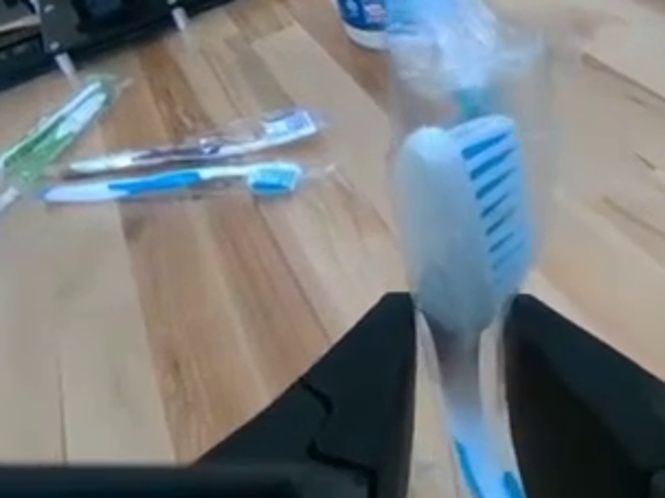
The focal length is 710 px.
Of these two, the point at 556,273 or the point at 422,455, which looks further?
the point at 556,273

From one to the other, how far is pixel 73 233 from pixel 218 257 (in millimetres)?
110

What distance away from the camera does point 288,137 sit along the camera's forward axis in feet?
1.507

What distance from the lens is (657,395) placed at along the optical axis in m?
0.070

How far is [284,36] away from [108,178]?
193 mm

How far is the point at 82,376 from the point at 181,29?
1.282 feet

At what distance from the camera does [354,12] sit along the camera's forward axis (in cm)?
50.4

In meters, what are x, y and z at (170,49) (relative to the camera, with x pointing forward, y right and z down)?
(0.620, -0.140, -0.173)

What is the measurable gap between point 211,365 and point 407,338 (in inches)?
10.16

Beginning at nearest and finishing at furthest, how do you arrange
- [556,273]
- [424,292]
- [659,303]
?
[424,292], [659,303], [556,273]

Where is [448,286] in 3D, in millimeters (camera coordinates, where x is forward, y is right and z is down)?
(106, 17, 5)

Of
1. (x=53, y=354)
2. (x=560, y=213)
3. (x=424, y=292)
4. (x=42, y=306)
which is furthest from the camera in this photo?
(x=42, y=306)

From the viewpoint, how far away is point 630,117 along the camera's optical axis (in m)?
0.384

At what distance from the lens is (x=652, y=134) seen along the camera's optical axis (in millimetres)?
368

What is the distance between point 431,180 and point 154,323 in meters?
0.291

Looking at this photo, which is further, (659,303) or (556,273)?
(556,273)

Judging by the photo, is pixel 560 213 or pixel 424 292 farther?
pixel 560 213

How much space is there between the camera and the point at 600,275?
31.1 centimetres

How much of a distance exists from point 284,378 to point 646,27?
13.06 inches

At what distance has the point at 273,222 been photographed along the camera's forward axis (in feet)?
1.321

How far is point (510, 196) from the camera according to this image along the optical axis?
101 millimetres

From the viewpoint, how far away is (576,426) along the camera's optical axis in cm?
7.3

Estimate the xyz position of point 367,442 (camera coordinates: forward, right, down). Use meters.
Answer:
(0.065, 0.003, 0.017)
